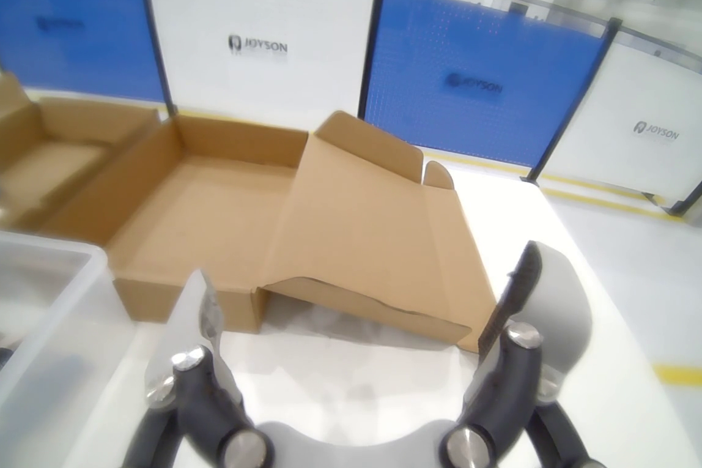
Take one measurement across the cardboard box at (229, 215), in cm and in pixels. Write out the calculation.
Physical size ≈ 49.1 cm
Edges: (68, 202), (471, 236)
Size in the image = √((471 − 68)² + (236 − 202)²) = 404 px
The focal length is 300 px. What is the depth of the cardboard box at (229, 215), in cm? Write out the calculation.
Distance = focal length × physical size ÷ size in the image = 300 × 49.1 ÷ 404 = 36.5 cm
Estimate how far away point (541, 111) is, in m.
2.143
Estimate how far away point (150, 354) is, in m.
0.259
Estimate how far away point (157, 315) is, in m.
0.269
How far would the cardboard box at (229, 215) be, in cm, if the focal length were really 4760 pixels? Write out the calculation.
Distance = focal length × physical size ÷ size in the image = 4760 × 49.1 ÷ 404 = 578.5 cm
